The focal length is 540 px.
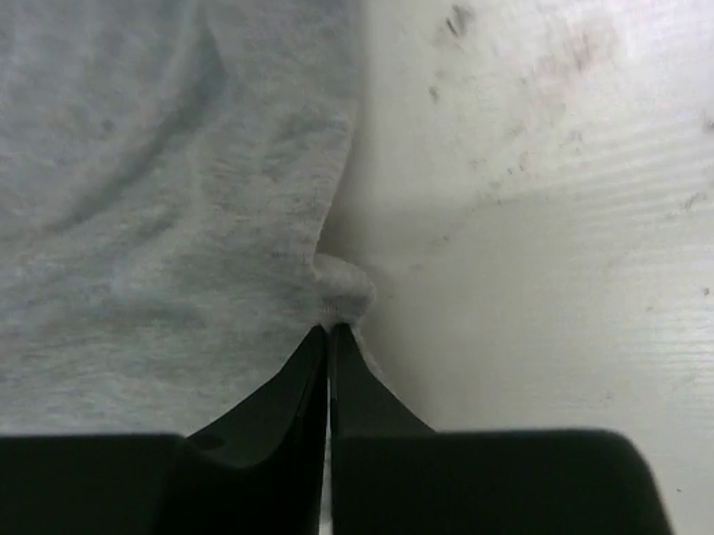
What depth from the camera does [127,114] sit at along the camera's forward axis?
0.565 feet

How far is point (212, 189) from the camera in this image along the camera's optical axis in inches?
6.58

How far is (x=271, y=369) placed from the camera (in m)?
0.18

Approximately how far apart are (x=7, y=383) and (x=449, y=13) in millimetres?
210

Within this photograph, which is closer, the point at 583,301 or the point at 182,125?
the point at 583,301

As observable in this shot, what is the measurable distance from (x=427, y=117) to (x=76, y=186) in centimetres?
12.1

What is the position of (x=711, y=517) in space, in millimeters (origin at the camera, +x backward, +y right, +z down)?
(-151, 99, 70)

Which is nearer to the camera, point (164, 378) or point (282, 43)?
point (282, 43)

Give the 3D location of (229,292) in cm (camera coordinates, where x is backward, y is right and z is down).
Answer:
(-17.3, -4.1, 0.8)

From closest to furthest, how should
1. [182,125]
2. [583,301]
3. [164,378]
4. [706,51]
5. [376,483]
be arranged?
[376,483]
[706,51]
[583,301]
[182,125]
[164,378]

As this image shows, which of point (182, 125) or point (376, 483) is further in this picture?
point (182, 125)

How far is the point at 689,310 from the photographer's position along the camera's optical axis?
0.14m

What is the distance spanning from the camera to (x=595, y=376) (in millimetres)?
152

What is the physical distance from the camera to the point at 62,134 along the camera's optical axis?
7.13 inches

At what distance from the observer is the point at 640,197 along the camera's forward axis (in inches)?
5.44

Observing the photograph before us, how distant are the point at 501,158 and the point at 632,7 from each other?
0.151 ft

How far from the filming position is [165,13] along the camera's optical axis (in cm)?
16.1

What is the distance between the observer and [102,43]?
0.557 feet

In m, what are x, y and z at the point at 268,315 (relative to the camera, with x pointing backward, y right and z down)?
(-0.171, -0.028, 0.015)

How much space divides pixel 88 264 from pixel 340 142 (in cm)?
10.1

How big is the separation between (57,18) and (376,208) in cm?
12.1

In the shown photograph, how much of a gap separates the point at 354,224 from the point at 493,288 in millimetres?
44

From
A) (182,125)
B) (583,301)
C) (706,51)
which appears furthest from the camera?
(182,125)
